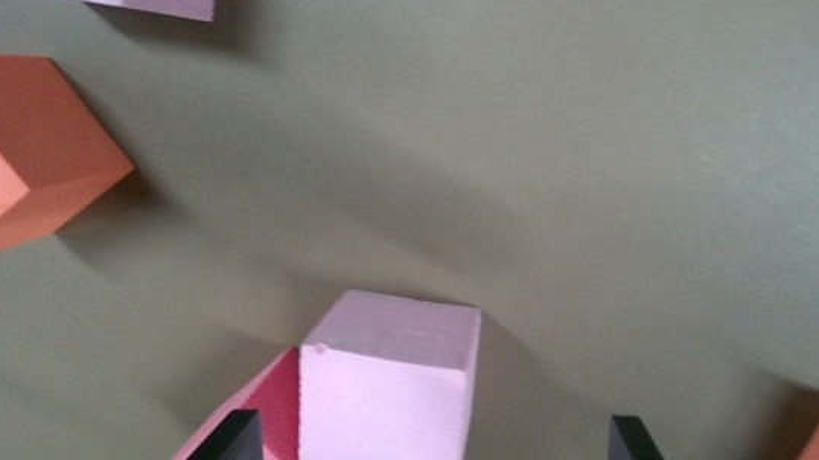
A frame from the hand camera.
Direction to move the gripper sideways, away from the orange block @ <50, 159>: right.
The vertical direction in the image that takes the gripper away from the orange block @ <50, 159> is down.
